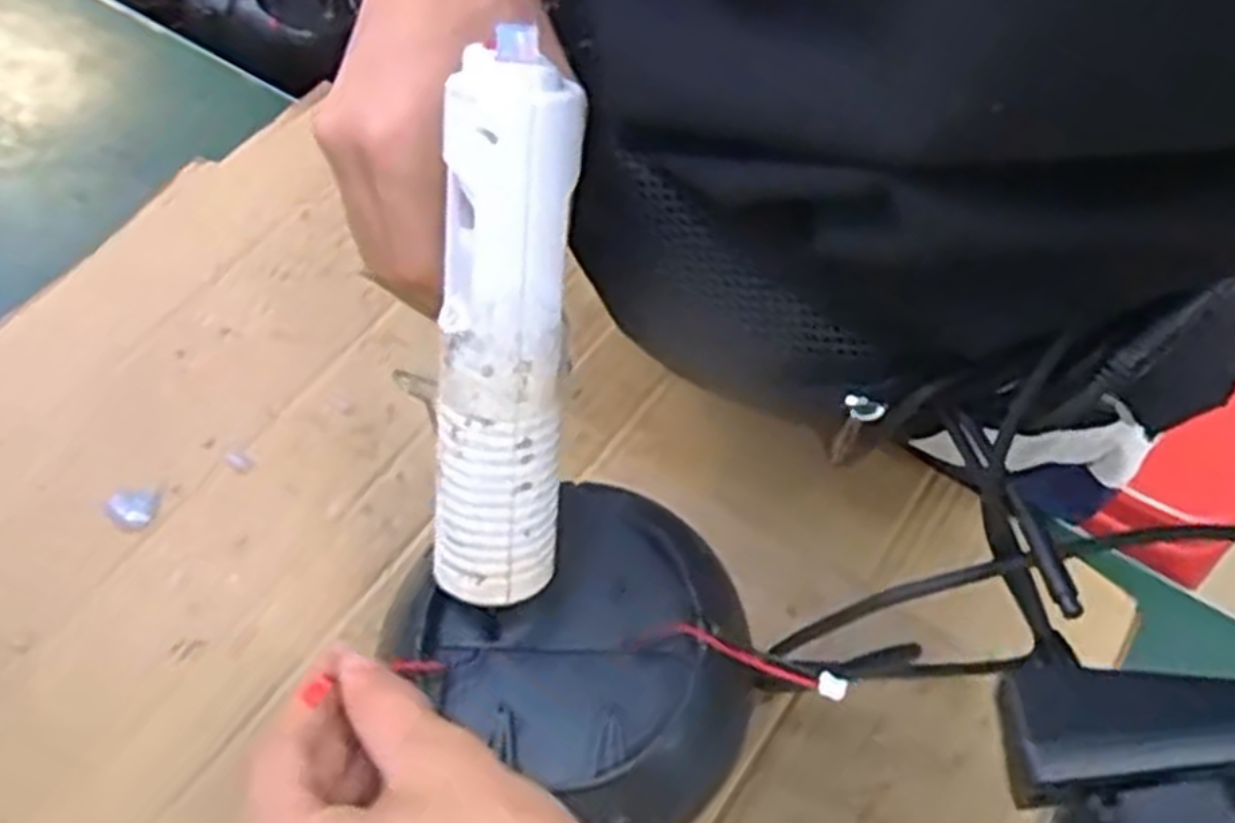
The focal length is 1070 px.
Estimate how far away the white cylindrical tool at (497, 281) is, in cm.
32.0
